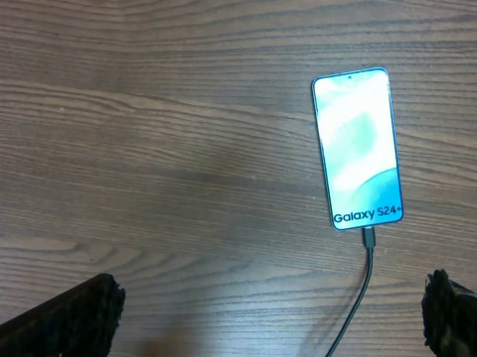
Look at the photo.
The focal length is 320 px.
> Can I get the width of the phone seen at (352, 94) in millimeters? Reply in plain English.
The width of the phone seen at (352, 94) is 75 millimetres.
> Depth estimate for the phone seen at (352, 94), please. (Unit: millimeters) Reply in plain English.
From the viewpoint of this photo, the phone seen at (352, 94) is 319 millimetres away.
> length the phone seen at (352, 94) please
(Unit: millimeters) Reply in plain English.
The longest measurement of the phone seen at (352, 94) is around 157 millimetres.
